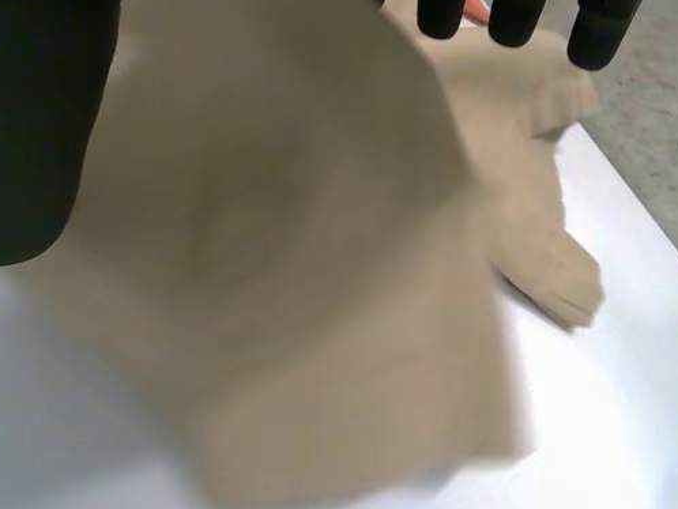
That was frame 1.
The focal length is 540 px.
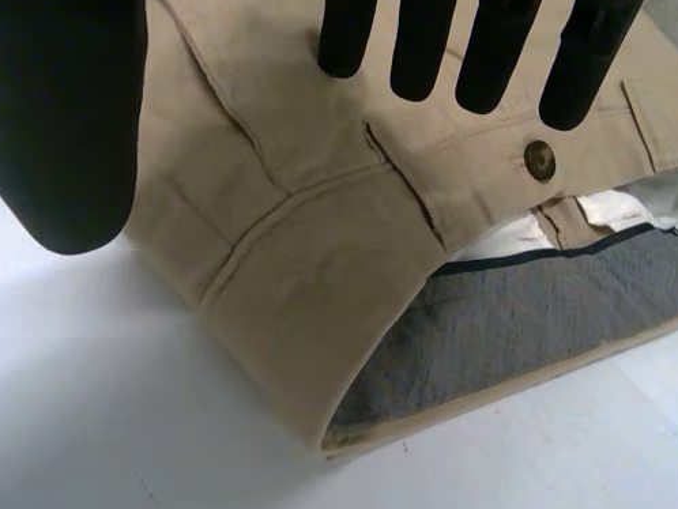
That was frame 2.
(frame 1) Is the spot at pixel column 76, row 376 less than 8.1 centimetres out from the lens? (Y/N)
N
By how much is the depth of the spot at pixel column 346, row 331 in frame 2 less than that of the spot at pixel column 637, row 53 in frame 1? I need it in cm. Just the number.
36.4
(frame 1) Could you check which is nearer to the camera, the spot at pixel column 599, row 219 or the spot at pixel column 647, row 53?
spot at pixel column 599, row 219
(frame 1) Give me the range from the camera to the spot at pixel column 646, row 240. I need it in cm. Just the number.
47.1
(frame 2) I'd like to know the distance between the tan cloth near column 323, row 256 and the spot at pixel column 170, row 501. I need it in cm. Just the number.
9.3
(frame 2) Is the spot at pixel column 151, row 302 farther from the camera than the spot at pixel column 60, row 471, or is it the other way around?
spot at pixel column 151, row 302
